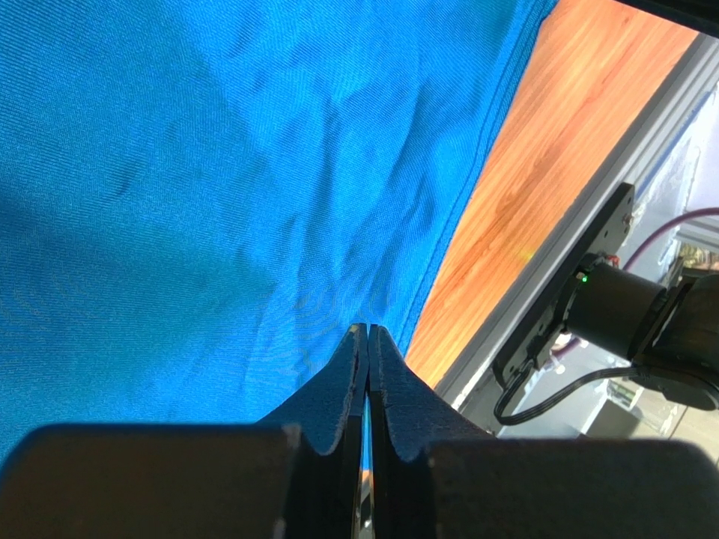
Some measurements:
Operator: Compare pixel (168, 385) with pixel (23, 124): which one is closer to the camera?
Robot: pixel (23, 124)
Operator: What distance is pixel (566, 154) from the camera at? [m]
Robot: 0.302 m
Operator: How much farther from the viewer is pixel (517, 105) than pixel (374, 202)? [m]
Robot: 0.048 m
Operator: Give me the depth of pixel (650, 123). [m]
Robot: 0.396 m
